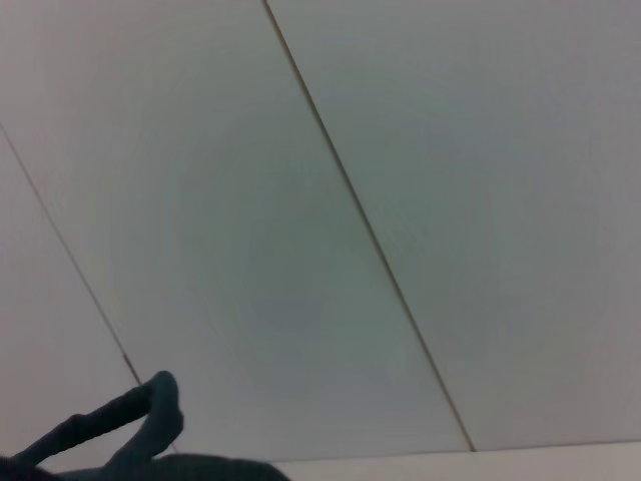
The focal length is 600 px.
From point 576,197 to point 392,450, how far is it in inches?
10.47

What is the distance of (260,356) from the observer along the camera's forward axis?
1.798 ft

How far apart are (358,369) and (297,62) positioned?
0.800 ft

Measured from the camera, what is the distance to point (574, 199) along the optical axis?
362mm

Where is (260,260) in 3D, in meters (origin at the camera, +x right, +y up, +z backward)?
(-0.055, -0.015, -0.507)

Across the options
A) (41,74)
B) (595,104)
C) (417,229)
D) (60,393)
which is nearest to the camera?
(595,104)

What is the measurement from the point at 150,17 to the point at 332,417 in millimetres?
361

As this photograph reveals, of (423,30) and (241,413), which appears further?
(241,413)

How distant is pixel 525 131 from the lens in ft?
1.191

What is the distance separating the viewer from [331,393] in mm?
520

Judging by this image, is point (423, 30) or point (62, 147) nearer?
point (423, 30)

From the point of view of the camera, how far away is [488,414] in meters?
0.446

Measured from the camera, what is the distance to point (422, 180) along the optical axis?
1.335 ft

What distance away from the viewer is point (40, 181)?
62.6 cm

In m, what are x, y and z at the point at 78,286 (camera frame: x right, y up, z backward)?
(-0.267, -0.047, -0.656)

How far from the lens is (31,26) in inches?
21.65

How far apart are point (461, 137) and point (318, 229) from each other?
13.4 cm

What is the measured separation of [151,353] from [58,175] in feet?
0.659

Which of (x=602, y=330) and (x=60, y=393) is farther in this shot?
(x=60, y=393)

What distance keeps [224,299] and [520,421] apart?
0.266 meters

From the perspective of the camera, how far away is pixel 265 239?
0.495m

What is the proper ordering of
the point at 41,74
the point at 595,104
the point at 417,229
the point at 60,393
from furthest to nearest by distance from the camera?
the point at 60,393, the point at 41,74, the point at 417,229, the point at 595,104

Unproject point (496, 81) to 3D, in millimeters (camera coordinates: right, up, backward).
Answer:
(100, 95, -361)
